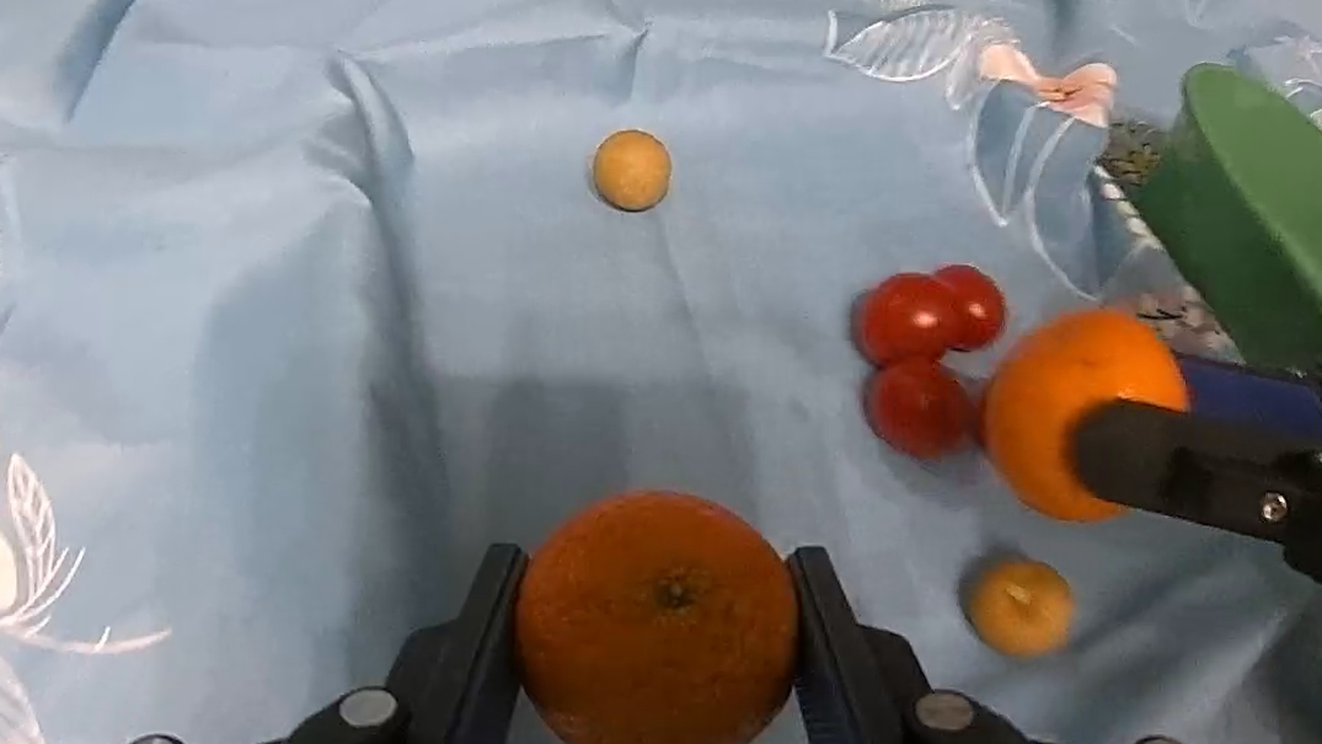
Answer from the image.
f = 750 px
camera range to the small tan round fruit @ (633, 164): 236 millimeters.
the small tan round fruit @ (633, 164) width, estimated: 25 millimeters.
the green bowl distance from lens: 188 millimeters.
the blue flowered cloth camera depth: 187 millimeters.
